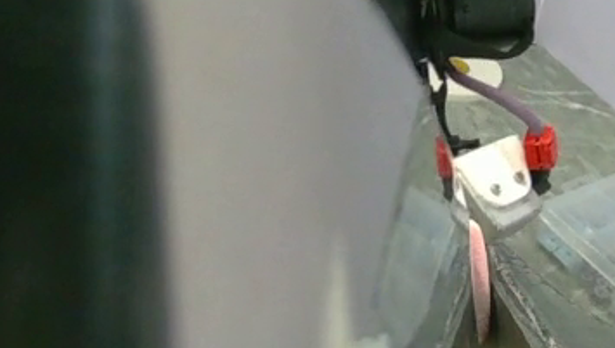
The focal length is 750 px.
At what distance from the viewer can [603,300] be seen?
60.1 cm

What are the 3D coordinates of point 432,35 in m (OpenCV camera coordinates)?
(0.076, -0.083, 0.447)

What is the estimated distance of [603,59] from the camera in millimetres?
860

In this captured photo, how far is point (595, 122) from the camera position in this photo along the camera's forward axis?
2.674 ft

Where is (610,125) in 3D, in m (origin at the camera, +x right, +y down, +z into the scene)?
(0.341, -0.054, 0.813)

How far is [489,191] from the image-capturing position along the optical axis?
0.383 m

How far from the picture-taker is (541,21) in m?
0.971

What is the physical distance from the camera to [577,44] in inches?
35.50

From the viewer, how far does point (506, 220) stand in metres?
0.382

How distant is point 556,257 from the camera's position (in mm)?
640

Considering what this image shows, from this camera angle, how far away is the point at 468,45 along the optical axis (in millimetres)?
447

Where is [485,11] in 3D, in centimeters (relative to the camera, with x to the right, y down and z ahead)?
(10.7, -9.7, 44.0)
